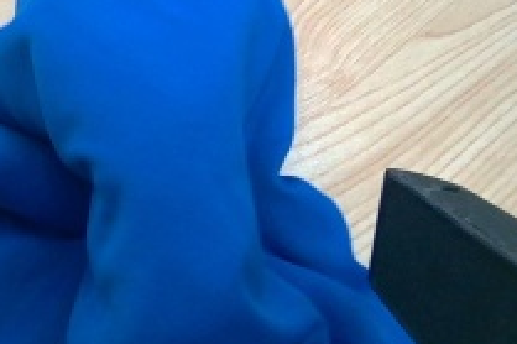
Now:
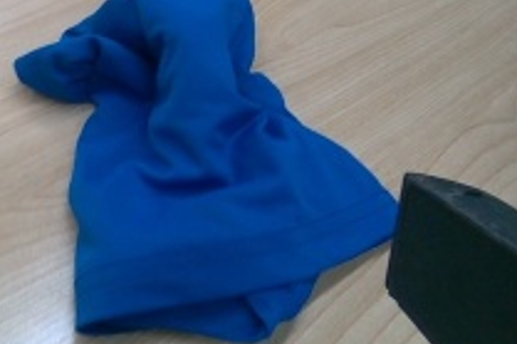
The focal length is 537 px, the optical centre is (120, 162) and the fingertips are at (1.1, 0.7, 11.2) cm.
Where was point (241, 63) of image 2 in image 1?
[266, 160]
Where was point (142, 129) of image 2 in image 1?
[56, 322]
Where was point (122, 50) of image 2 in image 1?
[11, 150]
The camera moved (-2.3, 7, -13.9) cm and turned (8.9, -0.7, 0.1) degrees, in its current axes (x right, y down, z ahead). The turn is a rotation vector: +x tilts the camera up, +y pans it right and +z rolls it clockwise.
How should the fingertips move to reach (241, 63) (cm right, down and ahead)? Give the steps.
In image 1: (266, 160)
Lens distortion: small
With the camera's turn undone = (266, 160) rotated by (-8.9, 0.7, -0.1) degrees = (275, 244)
Shift in y = 244 - 63 = 181 px
Pixels from centre = 244 - 162 = 82 px
Depth = (focal length * move down - pixels from centre * move ahead) / shift = (537 * 7 - 82 * (-13.9)) / 181 = (3759 - (-1139.8)) / 181 = 4898.8 / 181 = 27.1 cm
Right of the camera = (x - centre x) * depth / focal length = (241 - 120) * 27.1 / 537 = 6.1 cm
Down from the camera = (y - centre y) * depth / focal length = (63 - 162) * 27.1 / 537 = -5.0 cm
Offset = (right, down, depth) - fingertips = (6.1, -5.0, 27.1) - (1.1, 0.7, 11.2) = (5.0, -5.7, 15.9) cm
Between the fingers? no
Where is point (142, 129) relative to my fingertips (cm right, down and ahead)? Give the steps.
In image 1: (56, 322)
Lens distortion: small
With the camera's turn undone = (56, 322) rotated by (-8.9, 0.7, -0.1) degrees = (59, 418)
Shift in y = 418 - 129 = 289 px
Pixels from centre = 418 - 162 = 256 px
Depth = (focal length * move down - pixels from centre * move ahead) / shift = (537 * 7 - 256 * (-13.9)) / 289 = (3759 - (-3558.4)) / 289 = 7317.4 / 289 = 25.3 cm
Right of the camera = (x - centre x) * depth / focal length = (142 - 120) * 25.3 / 537 = 1.0 cm
Down from the camera = (y - centre y) * depth / focal length = (129 - 162) * 25.3 / 537 = -1.6 cm
Offset = (right, down, depth) - fingertips = (1.0, -1.6, 25.3) - (1.1, 0.7, 11.2) = (-0.1, -2.3, 14.1) cm
Between the fingers? no
